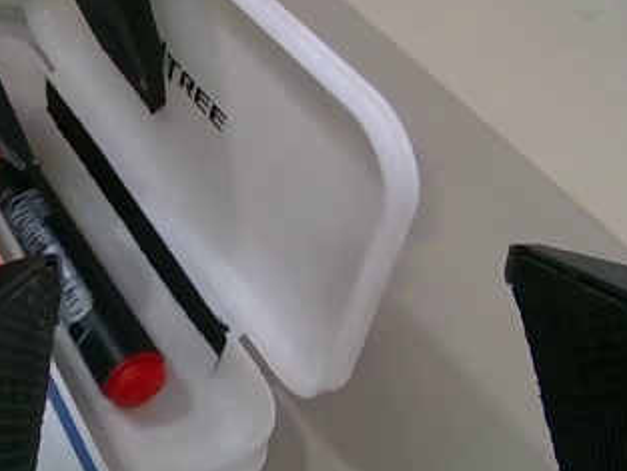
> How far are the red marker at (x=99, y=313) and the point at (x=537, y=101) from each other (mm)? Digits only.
234
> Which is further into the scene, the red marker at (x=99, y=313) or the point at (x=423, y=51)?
point at (x=423, y=51)
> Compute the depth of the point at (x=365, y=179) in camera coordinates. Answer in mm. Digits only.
157
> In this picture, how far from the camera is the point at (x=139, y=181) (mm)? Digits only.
247
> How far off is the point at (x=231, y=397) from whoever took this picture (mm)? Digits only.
206
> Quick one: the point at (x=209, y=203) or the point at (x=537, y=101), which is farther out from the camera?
point at (x=537, y=101)
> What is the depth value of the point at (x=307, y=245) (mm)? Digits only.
182
